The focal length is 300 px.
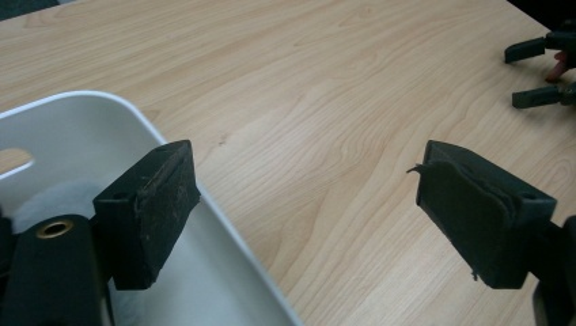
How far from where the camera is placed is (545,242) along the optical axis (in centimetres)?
6.4

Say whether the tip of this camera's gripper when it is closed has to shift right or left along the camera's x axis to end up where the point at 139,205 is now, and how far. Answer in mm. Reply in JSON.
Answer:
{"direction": "left", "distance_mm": 45}

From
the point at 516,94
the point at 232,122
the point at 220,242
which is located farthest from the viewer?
the point at 516,94

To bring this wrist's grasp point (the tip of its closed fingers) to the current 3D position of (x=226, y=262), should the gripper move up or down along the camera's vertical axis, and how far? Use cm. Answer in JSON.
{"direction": "down", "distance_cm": 5.9}

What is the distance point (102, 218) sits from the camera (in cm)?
6.6

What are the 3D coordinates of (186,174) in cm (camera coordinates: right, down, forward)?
(-3.2, 0.4, 9.5)

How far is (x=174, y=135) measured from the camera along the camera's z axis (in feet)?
0.89

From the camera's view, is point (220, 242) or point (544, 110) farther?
point (544, 110)

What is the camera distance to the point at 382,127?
1.027 feet

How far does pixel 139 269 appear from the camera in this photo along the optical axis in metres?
0.07

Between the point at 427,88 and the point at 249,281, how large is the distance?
31.0 centimetres

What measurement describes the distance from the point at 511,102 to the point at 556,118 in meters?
0.06

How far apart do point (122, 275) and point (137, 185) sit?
22mm

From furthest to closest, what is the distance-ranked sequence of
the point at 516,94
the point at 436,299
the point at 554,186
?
the point at 516,94
the point at 554,186
the point at 436,299

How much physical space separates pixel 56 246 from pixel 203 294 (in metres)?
0.17

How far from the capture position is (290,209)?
25.4 cm

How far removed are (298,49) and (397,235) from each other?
0.23 m

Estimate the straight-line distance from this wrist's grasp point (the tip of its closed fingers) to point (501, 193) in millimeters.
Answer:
60

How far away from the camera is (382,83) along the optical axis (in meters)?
0.34

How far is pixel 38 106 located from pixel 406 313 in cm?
28.2

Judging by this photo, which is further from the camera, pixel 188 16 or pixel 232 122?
pixel 188 16

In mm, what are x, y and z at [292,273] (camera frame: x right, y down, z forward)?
(5, 87, 230)

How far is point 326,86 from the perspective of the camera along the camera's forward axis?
0.33 m

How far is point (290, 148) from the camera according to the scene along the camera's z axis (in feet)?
0.93

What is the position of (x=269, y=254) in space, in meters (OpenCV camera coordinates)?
(-0.014, 0.073, 0.234)

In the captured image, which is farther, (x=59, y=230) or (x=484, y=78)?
(x=484, y=78)

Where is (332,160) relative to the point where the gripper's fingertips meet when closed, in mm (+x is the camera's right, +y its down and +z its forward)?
(33, -8, 171)
